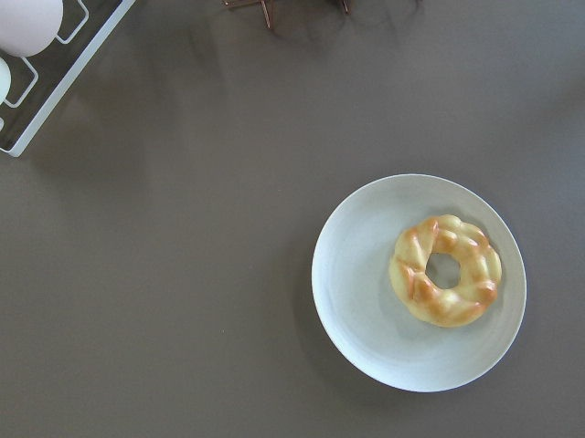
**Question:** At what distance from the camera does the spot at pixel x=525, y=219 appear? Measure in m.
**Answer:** Close to 0.432 meters.

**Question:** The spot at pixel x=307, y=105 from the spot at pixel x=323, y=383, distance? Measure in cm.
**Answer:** They're about 27.9 centimeters apart.

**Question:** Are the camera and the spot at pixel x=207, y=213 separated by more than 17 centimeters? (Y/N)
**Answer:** Y

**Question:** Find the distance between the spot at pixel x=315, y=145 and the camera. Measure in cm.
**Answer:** That's 44.0 centimeters.

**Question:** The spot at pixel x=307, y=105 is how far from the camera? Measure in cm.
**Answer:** Close to 44.9 centimeters.

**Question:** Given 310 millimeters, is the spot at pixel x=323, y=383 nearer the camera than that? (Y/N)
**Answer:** N

